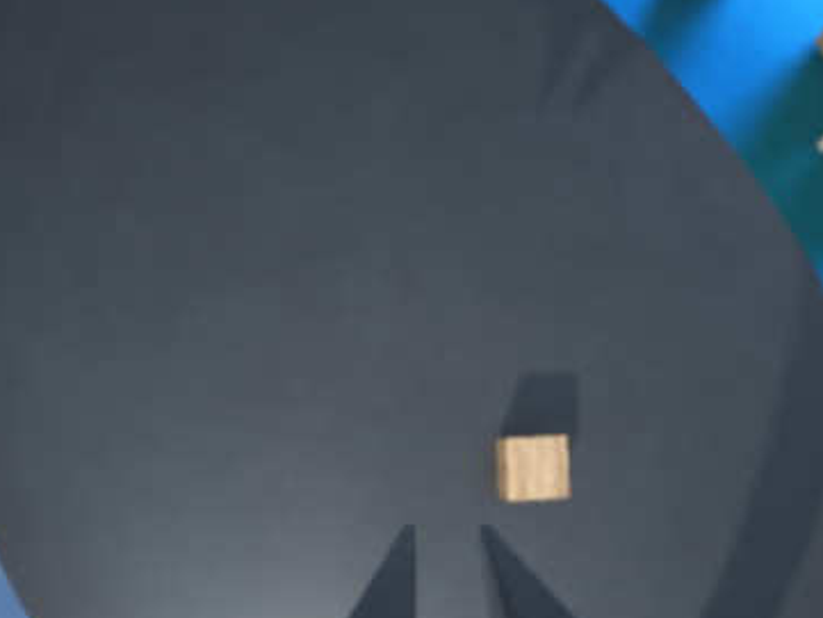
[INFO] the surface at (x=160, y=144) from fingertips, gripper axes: left 8 in; up 6 in; forward 10 in
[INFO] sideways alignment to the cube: right 2 in
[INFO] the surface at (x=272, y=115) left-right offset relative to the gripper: left 4 in
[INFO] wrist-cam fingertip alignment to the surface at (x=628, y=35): right 6 in; up 10 in
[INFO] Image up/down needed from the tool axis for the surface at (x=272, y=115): up
